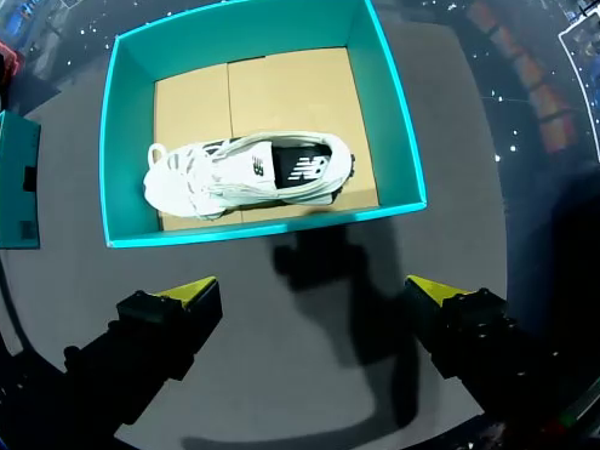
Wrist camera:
### From where this photo was taken, how far away is point (258, 43) (millimetres)?
about 327 millimetres

### Range to point (284, 210) (millimetres)?
about 386 millimetres

### For this image, determine the depth of point (181, 80). Report lengths in millimetres.
about 362 millimetres

